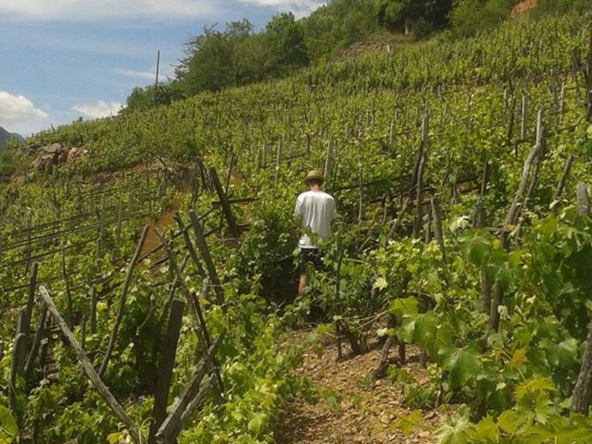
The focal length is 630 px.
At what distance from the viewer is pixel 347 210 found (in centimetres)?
782

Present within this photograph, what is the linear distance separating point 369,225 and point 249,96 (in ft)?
98.2

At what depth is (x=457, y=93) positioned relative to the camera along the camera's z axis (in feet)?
69.1

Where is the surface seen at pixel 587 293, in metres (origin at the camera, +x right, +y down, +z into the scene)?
(1.09, 0.27, 2.38)

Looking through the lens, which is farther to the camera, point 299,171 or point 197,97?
point 197,97

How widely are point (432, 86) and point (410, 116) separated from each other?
25.4 feet

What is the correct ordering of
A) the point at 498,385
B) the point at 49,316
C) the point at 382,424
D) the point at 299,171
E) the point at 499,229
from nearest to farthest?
1. the point at 498,385
2. the point at 499,229
3. the point at 382,424
4. the point at 49,316
5. the point at 299,171

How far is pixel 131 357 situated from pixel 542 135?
145 inches

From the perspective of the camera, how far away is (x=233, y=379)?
11.5 ft

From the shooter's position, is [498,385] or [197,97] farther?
[197,97]

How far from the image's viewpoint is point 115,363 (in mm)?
4490

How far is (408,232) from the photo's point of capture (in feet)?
22.7

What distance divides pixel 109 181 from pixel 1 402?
25.4 meters

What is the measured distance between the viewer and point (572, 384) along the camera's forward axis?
240cm

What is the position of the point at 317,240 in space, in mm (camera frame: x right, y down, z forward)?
(197, 166, 5747)

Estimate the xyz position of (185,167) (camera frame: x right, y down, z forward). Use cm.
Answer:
(-428, -210, 2410)

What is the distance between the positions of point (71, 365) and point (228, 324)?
138cm

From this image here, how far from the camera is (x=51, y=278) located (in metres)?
8.05

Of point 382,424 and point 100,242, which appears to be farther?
point 100,242

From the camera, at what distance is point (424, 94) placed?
75.0 feet

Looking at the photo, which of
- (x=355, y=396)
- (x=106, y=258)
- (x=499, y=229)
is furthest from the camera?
(x=106, y=258)

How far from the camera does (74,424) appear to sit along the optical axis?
3.72 m

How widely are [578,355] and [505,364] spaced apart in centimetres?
27
